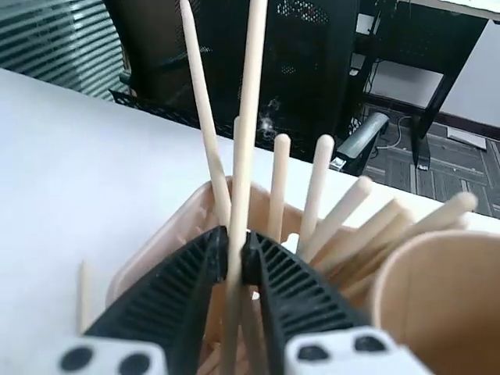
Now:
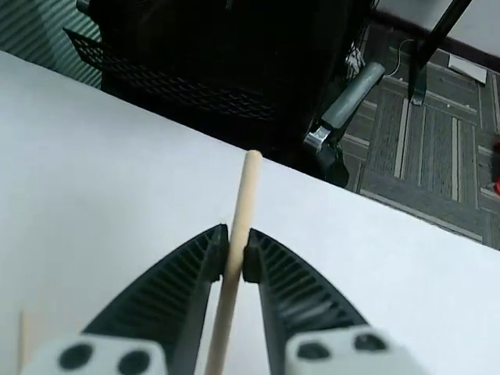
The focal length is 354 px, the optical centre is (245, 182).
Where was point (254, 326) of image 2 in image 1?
hidden
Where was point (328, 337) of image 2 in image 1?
on the gripper
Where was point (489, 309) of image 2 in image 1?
out of view
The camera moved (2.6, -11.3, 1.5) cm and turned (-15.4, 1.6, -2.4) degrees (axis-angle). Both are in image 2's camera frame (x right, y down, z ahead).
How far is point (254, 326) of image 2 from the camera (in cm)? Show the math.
In image 1: hidden, so can't triangulate
Depth ≈ 30.7 cm
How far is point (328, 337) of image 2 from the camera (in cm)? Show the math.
In image 1: it moves with the camera, so can't triangulate
Depth ≈ 7.9 cm
